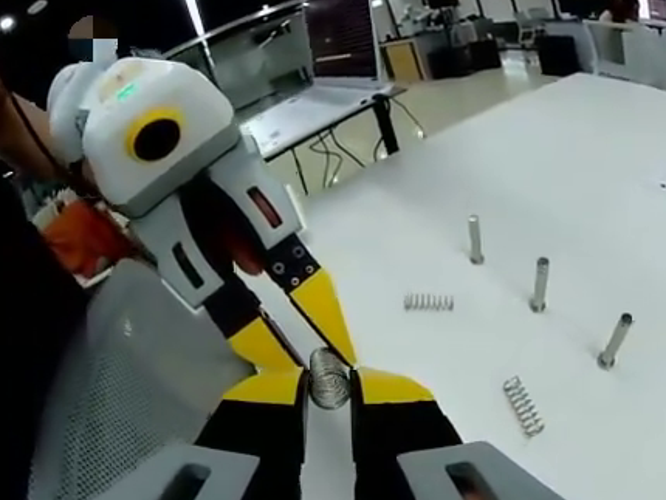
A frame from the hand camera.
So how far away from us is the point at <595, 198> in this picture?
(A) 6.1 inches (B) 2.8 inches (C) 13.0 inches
(C) 13.0 inches
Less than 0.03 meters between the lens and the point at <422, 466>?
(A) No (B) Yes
(A) No
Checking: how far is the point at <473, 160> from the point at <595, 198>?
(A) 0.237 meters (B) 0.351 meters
(A) 0.237 meters
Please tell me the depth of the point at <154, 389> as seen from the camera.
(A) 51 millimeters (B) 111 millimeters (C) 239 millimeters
(C) 239 millimeters
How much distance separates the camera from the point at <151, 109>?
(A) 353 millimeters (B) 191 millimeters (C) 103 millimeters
(C) 103 millimeters
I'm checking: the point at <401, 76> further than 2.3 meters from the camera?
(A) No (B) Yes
(B) Yes
